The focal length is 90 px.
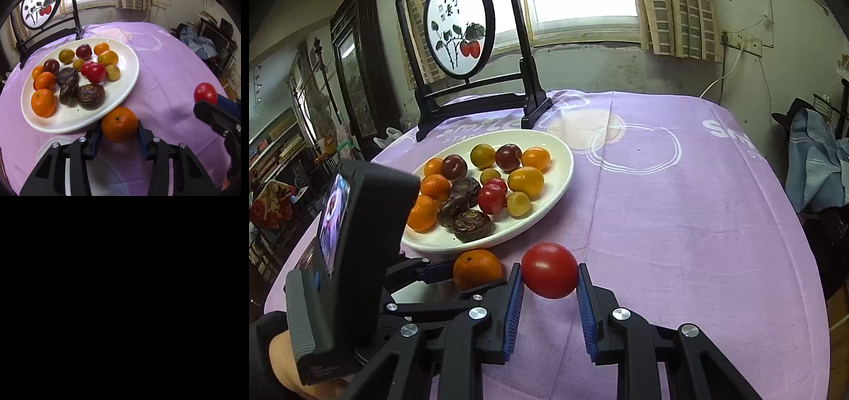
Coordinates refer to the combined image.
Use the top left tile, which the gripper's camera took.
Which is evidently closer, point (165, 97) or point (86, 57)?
point (165, 97)

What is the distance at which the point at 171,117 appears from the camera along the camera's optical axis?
0.126 meters

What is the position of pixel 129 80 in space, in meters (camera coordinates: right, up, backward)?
(0.015, 0.028, -0.136)

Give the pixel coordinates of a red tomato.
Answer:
(205, 93)

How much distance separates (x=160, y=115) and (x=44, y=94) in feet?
0.582

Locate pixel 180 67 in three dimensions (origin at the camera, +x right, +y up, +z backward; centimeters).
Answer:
(15.6, 8.1, -18.8)

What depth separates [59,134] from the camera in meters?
0.113

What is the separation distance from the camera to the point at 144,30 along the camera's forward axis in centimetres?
30.6

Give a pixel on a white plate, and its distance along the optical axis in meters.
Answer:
(129, 90), 0.112 meters

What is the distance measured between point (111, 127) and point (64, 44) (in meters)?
0.375

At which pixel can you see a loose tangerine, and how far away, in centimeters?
(119, 124), 9.3 centimeters

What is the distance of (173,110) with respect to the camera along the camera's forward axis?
0.435 feet

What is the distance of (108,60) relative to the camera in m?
0.150

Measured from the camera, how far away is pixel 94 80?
0.130 metres

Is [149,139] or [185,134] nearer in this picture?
[149,139]

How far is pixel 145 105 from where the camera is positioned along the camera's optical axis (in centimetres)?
14.0

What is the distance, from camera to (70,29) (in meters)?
0.268

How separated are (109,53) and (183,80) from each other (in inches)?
6.47

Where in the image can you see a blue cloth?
(198, 44)

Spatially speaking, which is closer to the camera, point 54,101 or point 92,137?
point 92,137

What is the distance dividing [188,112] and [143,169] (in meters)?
0.117
